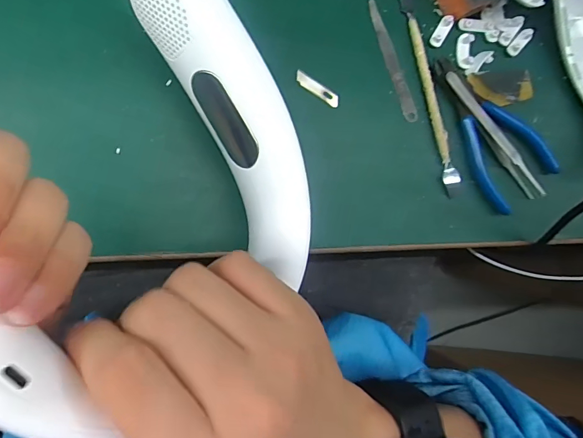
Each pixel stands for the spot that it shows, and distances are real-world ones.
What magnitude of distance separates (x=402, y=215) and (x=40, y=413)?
0.855 ft

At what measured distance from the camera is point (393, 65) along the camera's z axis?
0.314 meters

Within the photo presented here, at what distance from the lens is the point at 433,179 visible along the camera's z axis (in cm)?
31.9

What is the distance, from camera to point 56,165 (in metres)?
0.266

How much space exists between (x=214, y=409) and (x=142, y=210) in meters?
0.170

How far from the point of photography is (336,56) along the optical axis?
30.7 centimetres

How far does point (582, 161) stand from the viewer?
32.8 centimetres

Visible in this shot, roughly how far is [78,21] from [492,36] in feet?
0.989

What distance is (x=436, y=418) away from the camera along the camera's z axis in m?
0.239

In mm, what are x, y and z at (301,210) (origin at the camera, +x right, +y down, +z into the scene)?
(5, -6, 244)

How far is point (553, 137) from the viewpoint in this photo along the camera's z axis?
33.2cm

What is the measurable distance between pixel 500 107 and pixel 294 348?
25.4 centimetres

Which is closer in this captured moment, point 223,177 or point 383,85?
point 223,177

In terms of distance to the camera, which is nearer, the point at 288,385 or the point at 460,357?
the point at 288,385

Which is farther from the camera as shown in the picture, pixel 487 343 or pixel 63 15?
pixel 487 343

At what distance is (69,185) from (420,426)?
248mm

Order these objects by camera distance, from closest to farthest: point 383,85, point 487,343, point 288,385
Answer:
point 288,385
point 383,85
point 487,343

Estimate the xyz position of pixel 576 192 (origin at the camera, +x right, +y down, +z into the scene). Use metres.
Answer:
(0.204, -0.020, 0.322)

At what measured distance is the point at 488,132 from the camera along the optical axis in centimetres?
32.2

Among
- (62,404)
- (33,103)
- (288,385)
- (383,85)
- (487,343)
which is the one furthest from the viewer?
(487,343)

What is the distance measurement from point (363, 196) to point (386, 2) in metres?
0.147

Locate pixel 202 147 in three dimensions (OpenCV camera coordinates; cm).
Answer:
(-6.0, -4.8, 27.8)

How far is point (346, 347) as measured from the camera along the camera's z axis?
0.366m
